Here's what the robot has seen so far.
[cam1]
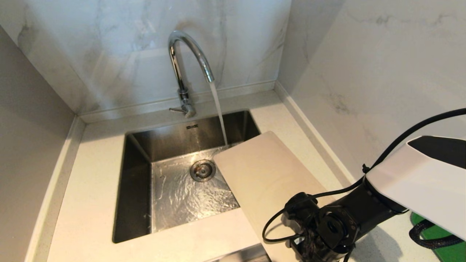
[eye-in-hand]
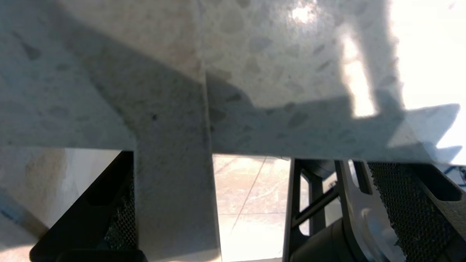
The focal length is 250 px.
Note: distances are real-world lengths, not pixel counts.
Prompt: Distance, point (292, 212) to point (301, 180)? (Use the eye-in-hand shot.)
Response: Roughly 0.150 m

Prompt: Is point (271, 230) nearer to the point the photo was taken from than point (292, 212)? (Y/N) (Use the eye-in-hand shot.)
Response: N

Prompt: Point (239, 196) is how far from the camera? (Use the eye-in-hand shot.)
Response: Roughly 1.655 m

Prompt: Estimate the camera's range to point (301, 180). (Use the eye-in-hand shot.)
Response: Roughly 0.656 m

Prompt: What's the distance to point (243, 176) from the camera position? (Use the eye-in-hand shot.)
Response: Roughly 1.509 m

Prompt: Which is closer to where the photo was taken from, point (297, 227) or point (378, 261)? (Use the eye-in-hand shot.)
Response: Point (378, 261)

